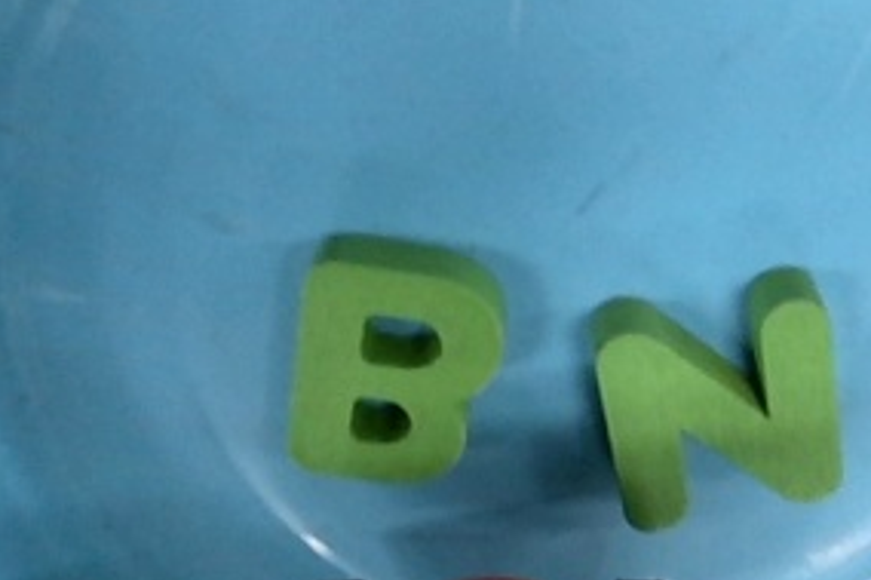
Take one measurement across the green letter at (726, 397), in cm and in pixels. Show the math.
True size ≈ 2.9 cm
Endpoints: (605, 420), (831, 378)
Apparent size = √((831 - 605)² + (420 - 378)²) = 230 px
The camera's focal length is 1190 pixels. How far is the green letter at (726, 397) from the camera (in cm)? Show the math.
Depth = focal length · true size / apparent size = 1190 · 2.9 / 230 = 15.0 cm
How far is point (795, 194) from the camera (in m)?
0.15
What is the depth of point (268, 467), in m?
0.16
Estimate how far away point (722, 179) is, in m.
0.14
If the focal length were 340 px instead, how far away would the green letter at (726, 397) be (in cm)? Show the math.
Depth = focal length · true size / apparent size = 340 · 2.9 / 230 = 4.3 cm
